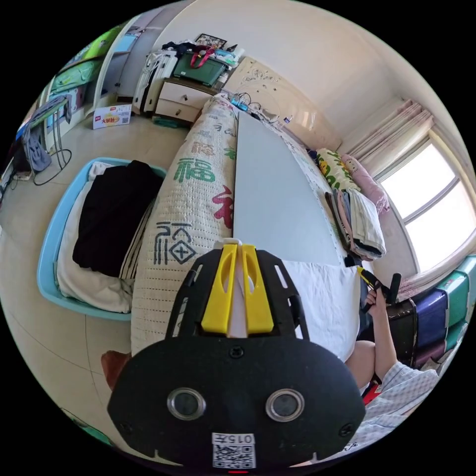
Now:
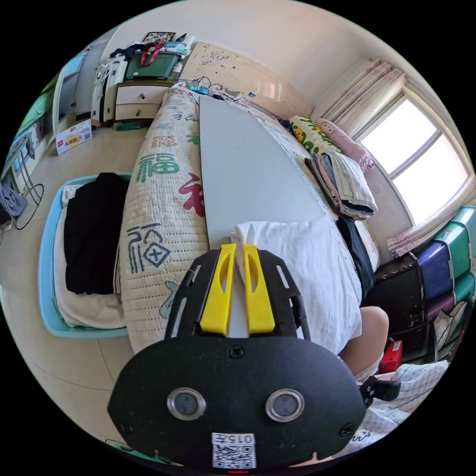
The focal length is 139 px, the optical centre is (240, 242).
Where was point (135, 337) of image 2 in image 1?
[140, 326]
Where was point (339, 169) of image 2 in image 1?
[356, 208]
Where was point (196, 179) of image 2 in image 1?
[228, 193]
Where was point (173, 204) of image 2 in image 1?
[205, 210]
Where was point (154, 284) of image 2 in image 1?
[174, 279]
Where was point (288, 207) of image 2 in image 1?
[304, 236]
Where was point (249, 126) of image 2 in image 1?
[280, 151]
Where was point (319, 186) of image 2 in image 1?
[335, 222]
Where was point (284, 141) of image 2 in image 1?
[309, 172]
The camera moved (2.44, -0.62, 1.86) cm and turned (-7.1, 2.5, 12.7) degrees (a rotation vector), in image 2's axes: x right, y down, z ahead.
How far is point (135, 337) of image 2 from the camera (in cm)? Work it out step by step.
Same point in image 1: (140, 326)
Lens distortion: too large to triangulate
Estimated depth ≈ 12.0 cm
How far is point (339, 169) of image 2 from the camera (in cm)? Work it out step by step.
Same point in image 1: (356, 208)
Lens distortion: too large to triangulate
Estimated depth ≈ 57.3 cm
